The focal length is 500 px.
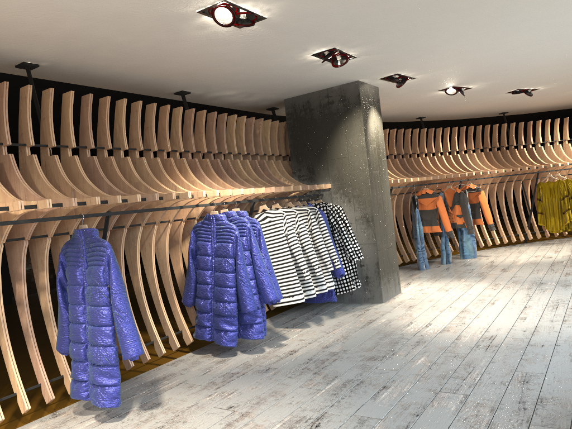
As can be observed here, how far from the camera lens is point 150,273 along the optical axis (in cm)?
487

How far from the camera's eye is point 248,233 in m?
4.63

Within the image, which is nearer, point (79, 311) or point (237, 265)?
point (79, 311)

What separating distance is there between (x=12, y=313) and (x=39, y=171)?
19.7ft

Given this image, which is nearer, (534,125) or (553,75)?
(553,75)

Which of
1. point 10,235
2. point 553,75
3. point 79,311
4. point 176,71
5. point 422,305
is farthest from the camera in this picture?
point 553,75

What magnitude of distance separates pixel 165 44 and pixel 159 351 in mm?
2738

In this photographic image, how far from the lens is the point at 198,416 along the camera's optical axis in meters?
3.32

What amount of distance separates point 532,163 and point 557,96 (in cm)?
151

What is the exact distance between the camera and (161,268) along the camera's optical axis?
5.04 m

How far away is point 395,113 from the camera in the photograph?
903cm

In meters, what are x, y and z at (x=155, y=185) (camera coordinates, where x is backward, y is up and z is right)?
(-4.75, 0.19, -1.25)

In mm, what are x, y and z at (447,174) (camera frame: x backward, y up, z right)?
(-9355, 594, 3054)

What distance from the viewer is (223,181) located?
5.50 m

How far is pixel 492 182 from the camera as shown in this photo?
10025mm

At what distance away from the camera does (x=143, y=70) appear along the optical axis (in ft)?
15.6

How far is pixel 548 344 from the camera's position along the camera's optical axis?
3.96 meters

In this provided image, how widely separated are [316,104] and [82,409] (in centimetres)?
441

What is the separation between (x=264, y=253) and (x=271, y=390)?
1433 mm

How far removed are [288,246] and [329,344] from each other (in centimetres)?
111

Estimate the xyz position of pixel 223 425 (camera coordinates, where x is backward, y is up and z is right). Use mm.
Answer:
(-3131, -1390, -397)

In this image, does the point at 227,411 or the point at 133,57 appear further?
the point at 133,57

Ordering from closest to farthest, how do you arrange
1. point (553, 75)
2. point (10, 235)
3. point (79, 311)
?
1. point (79, 311)
2. point (10, 235)
3. point (553, 75)
